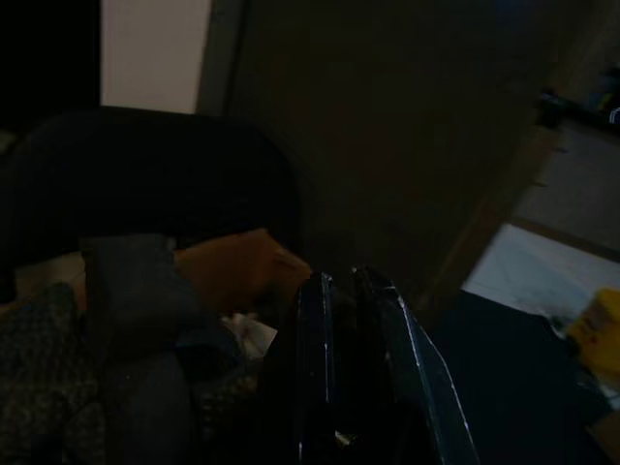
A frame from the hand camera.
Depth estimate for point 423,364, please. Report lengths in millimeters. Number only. 70
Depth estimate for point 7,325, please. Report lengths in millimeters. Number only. 108
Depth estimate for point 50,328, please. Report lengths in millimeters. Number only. 106
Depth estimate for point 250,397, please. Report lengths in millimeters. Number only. 85
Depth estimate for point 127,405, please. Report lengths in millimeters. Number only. 83
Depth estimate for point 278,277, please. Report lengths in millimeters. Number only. 646
